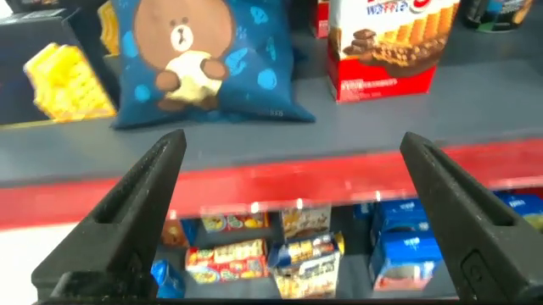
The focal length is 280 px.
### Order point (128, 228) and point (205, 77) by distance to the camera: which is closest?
Point (128, 228).

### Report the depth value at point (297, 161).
24.3 cm.

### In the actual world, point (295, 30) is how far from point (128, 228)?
40.7 cm.

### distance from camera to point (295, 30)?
42.1 cm.

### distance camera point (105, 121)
29.9 cm.

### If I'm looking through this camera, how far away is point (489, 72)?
31.8 cm.

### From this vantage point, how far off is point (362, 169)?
24.1 cm.

